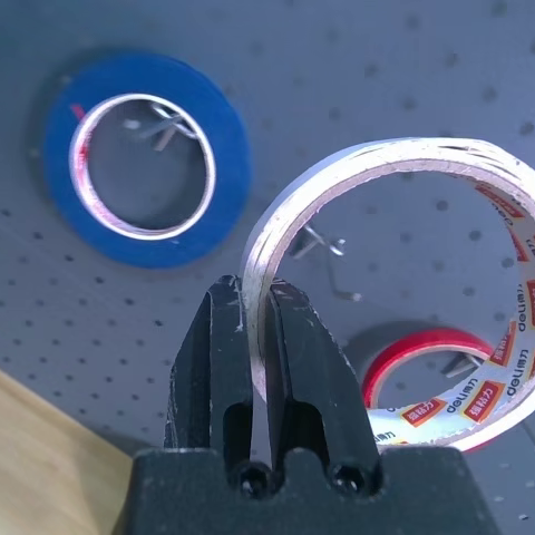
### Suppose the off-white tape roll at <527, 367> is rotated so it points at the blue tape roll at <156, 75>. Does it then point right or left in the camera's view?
left

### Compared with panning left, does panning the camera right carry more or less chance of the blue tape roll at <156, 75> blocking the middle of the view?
less

